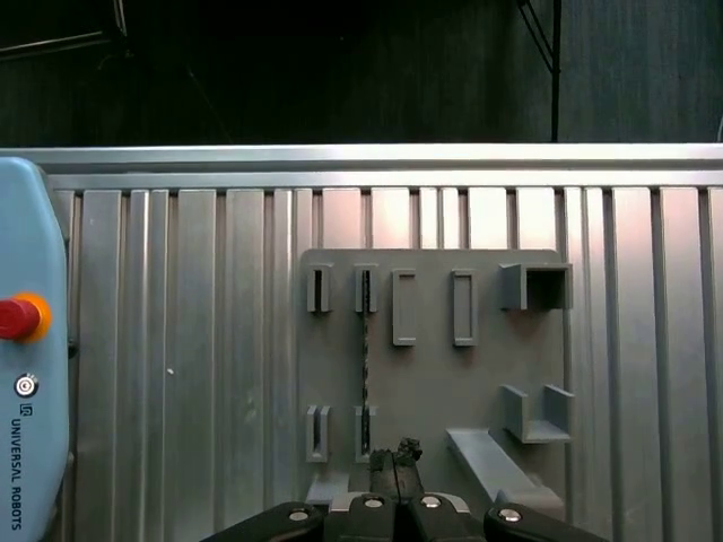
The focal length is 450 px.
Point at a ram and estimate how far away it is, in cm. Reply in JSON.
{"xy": [365, 359], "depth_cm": 34.8}
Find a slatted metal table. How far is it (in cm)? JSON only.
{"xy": [193, 374], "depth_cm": 35.8}
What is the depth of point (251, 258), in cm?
36.3
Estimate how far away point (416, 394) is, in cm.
35.2
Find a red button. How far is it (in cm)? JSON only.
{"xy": [17, 316], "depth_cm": 30.8}
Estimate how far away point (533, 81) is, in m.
1.24
